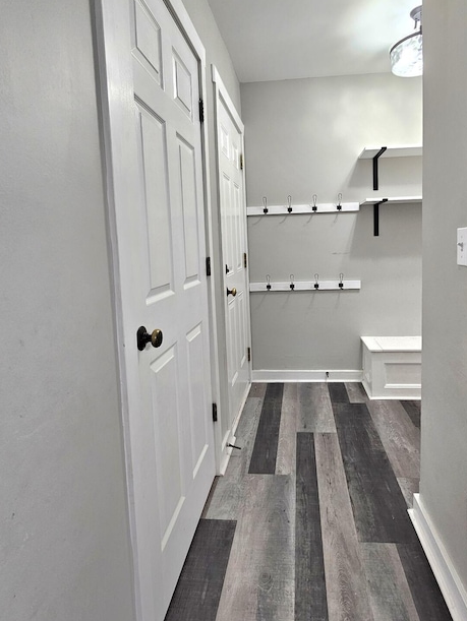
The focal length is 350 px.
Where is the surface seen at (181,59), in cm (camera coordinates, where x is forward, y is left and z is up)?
(135, 21, 102)

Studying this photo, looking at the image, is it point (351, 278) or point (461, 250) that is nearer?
point (461, 250)

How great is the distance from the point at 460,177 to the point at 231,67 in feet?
6.90

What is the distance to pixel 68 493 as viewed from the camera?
0.74m

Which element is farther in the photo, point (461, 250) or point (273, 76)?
point (273, 76)

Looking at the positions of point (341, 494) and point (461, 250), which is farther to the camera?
point (341, 494)

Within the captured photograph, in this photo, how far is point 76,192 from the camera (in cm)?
74

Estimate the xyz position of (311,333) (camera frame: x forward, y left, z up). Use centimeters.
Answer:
(299, -69, -18)

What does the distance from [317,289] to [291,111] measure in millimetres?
1492

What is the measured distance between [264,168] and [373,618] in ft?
8.96

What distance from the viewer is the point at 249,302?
303 cm

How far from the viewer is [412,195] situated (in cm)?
265

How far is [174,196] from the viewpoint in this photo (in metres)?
1.29

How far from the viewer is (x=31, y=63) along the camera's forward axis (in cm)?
59

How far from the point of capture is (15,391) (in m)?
0.60

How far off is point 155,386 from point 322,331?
2.08m

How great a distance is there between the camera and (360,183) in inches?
107

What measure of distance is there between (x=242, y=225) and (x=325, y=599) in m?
2.24

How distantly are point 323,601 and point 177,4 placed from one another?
2.18m

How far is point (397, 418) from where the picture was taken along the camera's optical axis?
7.69 feet

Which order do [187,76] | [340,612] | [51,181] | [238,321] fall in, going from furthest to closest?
[238,321] → [187,76] → [340,612] → [51,181]

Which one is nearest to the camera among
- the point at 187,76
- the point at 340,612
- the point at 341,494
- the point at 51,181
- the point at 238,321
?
the point at 51,181

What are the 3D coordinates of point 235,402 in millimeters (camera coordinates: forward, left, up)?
(2456, -30, -606)
